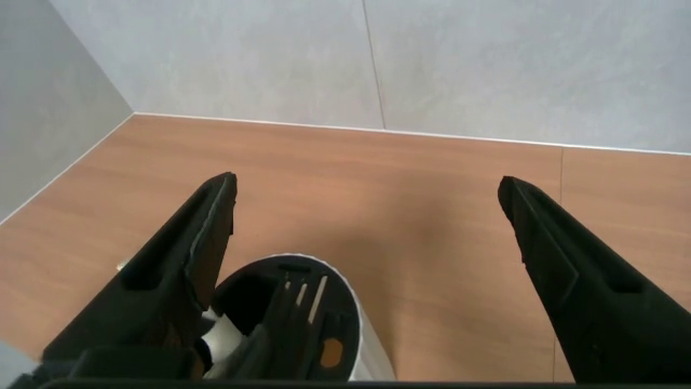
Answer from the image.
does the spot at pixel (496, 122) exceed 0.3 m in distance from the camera Yes
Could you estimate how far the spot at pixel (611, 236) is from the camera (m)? 0.494 m
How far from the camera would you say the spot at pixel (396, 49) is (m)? 0.633 m
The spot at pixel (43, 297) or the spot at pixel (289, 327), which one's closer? The spot at pixel (289, 327)
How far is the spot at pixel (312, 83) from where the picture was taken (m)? 0.761 m
